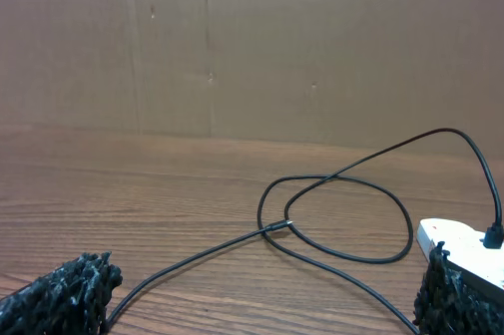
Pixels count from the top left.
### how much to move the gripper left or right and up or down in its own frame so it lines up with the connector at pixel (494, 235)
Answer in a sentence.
In the gripper's frame, pointing the fingers straight at the connector at pixel (494, 235) calls for a shift of 8 inches to the right and 4 inches down.

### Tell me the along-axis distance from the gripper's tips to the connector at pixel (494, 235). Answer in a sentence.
To be level with the connector at pixel (494, 235), the gripper must still advance 6 inches.

